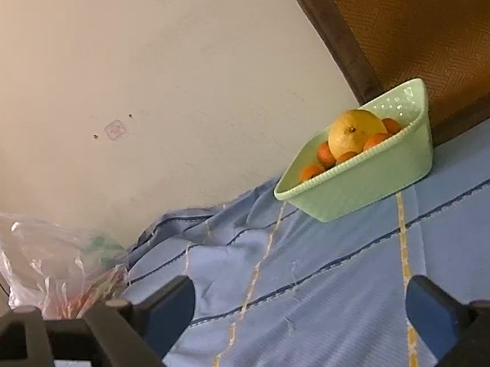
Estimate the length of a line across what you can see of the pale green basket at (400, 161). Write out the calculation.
Physical size ~ 15.5 cm
Edges: (284, 201), (428, 121)
Size in the image = sqrt((428 - 284)**2 + (201 - 121)**2) = 165 px
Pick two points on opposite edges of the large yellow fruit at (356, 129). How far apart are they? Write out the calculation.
Physical size ~ 6.1 cm
Edges: (330, 150), (374, 115)
Size in the image = sqrt((374 - 330)**2 + (150 - 115)**2) = 56 px
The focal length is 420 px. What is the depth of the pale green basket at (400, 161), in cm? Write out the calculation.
Distance = focal length * physical size / size in the image = 420 * 15.5 / 165 = 39.5 cm
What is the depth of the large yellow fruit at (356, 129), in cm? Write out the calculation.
Distance = focal length * physical size / size in the image = 420 * 6.1 / 56 = 45.8 cm
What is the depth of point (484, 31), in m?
0.49
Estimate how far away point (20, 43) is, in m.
0.56
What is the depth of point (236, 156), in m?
0.62
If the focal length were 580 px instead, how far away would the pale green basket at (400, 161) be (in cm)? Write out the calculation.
Distance = focal length * physical size / size in the image = 580 * 15.5 / 165 = 54.5 cm
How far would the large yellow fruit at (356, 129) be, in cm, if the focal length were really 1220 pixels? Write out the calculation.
Distance = focal length * physical size / size in the image = 1220 * 6.1 / 56 = 132.9 cm
